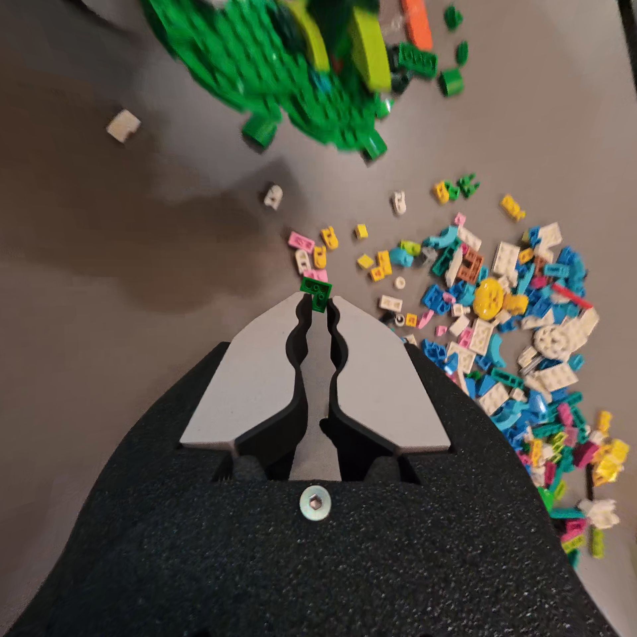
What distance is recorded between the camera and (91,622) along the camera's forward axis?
3.7cm

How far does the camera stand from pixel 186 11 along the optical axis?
0.275 ft

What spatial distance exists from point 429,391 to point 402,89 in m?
0.224

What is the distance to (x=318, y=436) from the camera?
179mm

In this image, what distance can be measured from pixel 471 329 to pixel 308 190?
15.8 cm

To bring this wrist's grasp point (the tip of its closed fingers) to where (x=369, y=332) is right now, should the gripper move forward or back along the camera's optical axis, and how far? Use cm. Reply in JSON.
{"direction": "back", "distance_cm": 4.3}

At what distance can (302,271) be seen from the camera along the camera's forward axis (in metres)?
0.174

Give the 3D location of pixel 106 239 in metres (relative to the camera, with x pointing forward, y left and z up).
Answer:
(0.152, 0.121, 0.045)

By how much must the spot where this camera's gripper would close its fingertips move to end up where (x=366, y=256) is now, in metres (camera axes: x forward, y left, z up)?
(0.044, -0.033, 0.034)

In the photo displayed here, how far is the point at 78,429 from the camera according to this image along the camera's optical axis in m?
0.146

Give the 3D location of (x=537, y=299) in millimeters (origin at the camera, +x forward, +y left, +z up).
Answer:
(214, -176, 15)

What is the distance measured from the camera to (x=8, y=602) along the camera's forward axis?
13.7cm

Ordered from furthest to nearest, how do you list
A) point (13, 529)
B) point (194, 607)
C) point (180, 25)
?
point (13, 529) → point (180, 25) → point (194, 607)

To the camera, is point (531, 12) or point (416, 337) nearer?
point (416, 337)

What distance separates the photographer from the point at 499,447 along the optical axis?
2.48 inches

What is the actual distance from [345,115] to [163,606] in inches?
6.28

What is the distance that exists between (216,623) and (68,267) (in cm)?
18.0

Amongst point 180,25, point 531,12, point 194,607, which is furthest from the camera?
point 531,12

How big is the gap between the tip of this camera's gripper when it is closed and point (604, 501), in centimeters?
31.0

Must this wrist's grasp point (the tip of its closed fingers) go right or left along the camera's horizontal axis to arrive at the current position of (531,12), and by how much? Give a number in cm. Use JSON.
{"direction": "right", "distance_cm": 18.5}

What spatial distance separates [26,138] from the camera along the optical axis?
0.472 ft

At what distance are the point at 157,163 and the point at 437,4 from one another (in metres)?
0.249

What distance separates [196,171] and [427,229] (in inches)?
6.46

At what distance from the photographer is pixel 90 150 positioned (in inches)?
5.95

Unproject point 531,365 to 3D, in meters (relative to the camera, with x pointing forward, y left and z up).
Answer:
(0.217, -0.173, -0.038)

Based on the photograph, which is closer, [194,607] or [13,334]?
[194,607]

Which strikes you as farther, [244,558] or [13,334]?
[13,334]
